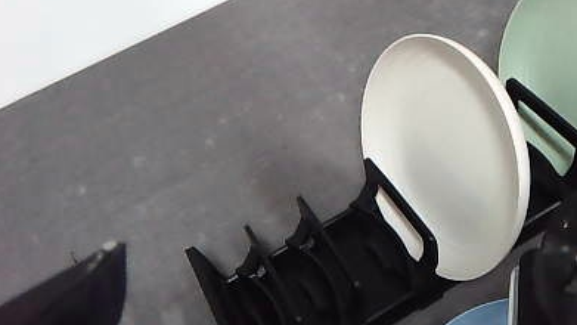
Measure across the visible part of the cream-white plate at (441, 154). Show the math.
Real size ≈ 19.3 cm
Opposite edges: (387, 47), (513, 246)
Size in pixels = √((513 − 387)² + (246 − 47)²) = 236 px
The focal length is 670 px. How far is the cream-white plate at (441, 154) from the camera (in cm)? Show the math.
Depth = focal length × real size ÷ size in pixels = 670 × 19.3 ÷ 236 = 54.8 cm
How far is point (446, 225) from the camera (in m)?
0.554
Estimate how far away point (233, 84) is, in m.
0.789
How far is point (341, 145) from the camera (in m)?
0.698
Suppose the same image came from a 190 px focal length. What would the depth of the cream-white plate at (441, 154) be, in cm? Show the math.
Depth = focal length × real size ÷ size in pixels = 190 × 19.3 ÷ 236 = 15.5 cm
